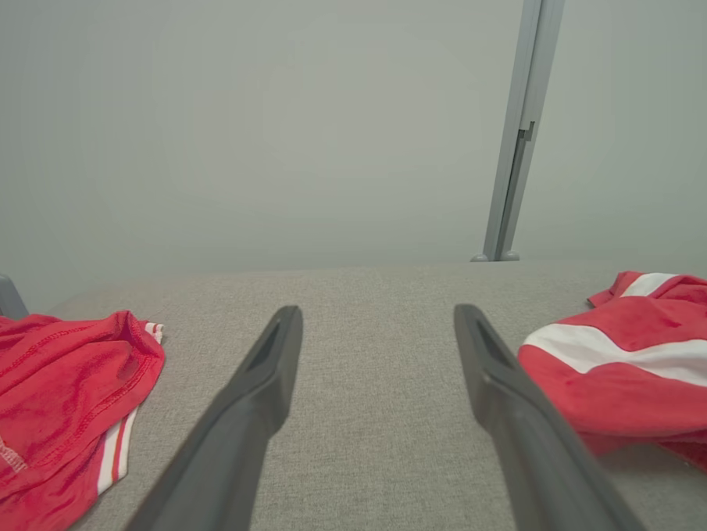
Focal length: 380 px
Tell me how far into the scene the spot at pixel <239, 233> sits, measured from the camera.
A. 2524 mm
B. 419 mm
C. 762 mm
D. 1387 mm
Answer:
C.
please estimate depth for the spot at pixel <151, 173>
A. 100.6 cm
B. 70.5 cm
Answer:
B.
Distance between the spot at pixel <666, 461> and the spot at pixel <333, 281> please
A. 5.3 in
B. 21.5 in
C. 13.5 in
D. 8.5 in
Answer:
C.
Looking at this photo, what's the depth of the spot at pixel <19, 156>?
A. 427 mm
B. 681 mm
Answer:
B.
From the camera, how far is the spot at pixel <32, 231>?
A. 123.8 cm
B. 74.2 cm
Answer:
B.
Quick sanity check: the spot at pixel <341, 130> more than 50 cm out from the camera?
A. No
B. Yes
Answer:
B.
